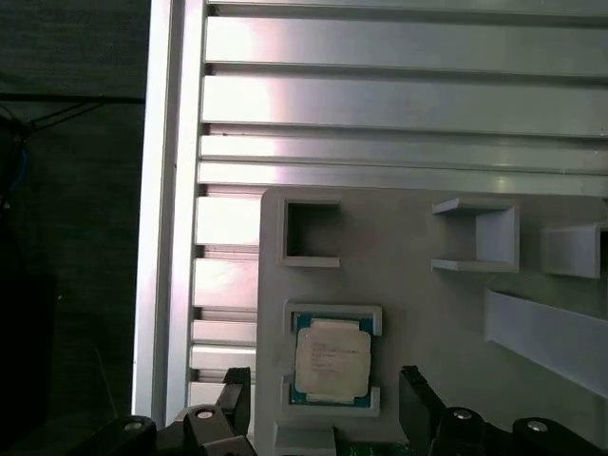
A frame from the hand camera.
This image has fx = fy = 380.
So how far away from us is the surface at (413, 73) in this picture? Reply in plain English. From where the picture was taken, the surface at (413, 73) is about 24.6 centimetres away.
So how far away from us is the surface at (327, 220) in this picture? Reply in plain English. From where the picture was taken, the surface at (327, 220) is about 23.7 centimetres away.
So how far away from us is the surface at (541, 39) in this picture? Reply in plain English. From where the picture was taken, the surface at (541, 39) is about 24.4 centimetres away.
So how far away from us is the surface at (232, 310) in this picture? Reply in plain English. From where the picture was taken, the surface at (232, 310) is about 24.4 centimetres away.
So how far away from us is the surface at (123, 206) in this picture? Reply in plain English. From where the picture was taken, the surface at (123, 206) is about 110.1 centimetres away.
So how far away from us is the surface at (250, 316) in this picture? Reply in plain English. From where the picture was taken, the surface at (250, 316) is about 24.5 centimetres away.
